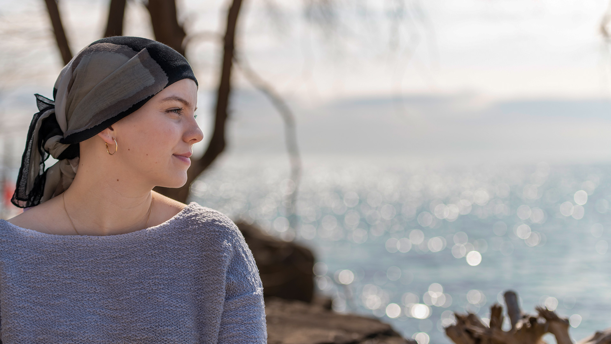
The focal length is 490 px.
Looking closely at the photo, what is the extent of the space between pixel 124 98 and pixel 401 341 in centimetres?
245

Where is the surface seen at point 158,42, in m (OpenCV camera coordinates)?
(-0.39, -0.34, 1.31)

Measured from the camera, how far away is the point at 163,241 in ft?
4.42

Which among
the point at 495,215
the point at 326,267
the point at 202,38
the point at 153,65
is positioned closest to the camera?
the point at 153,65

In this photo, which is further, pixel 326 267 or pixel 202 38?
pixel 326 267

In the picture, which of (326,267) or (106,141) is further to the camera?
(326,267)

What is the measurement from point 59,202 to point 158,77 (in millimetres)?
463

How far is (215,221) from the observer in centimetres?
138

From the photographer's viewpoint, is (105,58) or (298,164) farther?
(298,164)

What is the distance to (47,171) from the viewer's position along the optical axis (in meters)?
1.41

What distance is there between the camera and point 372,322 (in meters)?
3.29

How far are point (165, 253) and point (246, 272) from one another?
23 centimetres

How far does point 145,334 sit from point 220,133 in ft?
6.50

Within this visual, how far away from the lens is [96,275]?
4.24ft

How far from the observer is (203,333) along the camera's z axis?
1326 millimetres

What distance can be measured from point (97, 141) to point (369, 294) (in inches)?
622

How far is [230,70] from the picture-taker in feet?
10.1

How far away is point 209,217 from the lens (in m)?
1.38

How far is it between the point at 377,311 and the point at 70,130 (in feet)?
46.0

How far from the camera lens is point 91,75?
4.10ft

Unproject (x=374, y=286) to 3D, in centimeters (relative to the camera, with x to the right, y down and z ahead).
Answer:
(244, 403, 1742)

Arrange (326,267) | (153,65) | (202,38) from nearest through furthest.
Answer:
(153,65) → (202,38) → (326,267)

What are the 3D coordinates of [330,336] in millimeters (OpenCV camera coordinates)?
(139, 931, 2791)
